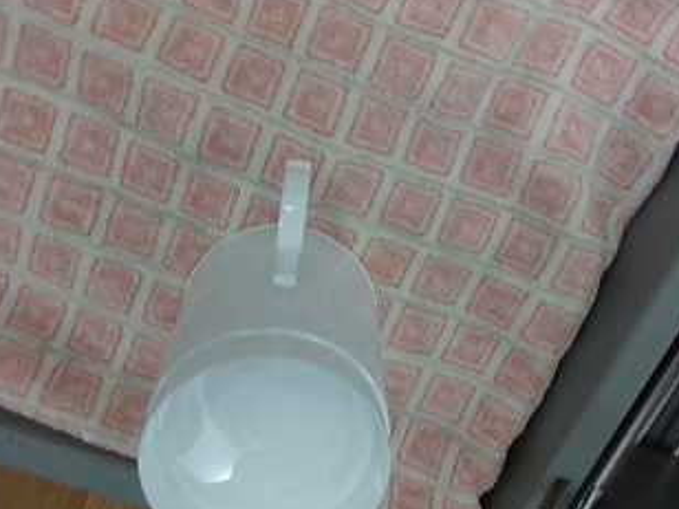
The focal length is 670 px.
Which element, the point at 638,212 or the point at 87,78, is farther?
the point at 638,212

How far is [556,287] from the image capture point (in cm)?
24.2

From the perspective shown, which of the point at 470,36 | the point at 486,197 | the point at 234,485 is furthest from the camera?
the point at 486,197

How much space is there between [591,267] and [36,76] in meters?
0.201

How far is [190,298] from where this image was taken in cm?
22.0

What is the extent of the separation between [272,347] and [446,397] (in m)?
0.116

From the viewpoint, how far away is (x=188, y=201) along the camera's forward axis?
235 mm

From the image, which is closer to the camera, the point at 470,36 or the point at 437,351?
the point at 470,36

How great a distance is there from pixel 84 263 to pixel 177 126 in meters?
0.062

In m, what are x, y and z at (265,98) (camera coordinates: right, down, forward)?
(-0.024, -0.052, 0.224)

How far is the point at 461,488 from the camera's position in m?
0.263

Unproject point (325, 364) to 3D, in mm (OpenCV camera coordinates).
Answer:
(-4, 28, 170)

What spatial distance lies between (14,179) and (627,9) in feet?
0.691

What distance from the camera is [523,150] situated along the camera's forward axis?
0.763 ft

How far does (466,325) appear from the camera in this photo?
25.5cm

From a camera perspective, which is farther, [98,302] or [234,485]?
[98,302]

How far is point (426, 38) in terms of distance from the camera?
8.65 inches

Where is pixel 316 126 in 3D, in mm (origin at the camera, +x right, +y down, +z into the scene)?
(-8, -43, 224)

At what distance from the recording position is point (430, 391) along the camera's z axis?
0.263 m

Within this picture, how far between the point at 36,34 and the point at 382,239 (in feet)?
0.436

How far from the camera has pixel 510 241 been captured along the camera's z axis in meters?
0.242

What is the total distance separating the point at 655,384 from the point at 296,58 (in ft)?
0.550

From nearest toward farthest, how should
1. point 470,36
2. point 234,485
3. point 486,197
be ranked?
point 234,485, point 470,36, point 486,197
